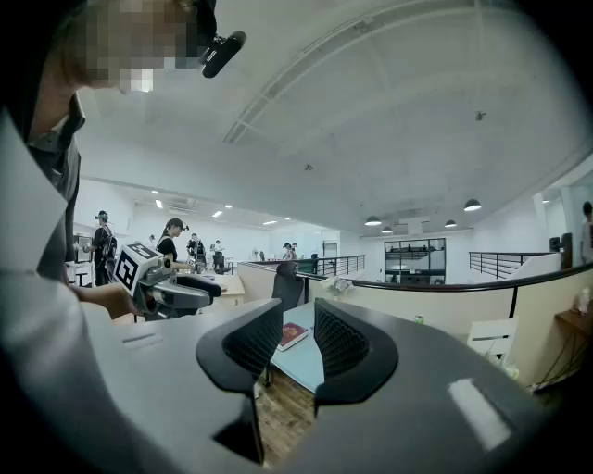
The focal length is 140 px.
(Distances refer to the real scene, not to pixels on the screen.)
| range the point at (224, 302) to the point at (393, 162) | 4.54m |
| farther object (the point at (293, 141) | the point at (334, 288)) | the point at (293, 141) |
| distance camera to the point at (393, 162) | 3.02m |
| Euclidean distance the point at (293, 141) to the point at (377, 284) | 2.92m |
| nearer of the point at (341, 228) and the point at (377, 284) | the point at (377, 284) |
| measured depth of the point at (224, 302) | 1.42m |
| the point at (307, 197) distance from lens | 3.92m |
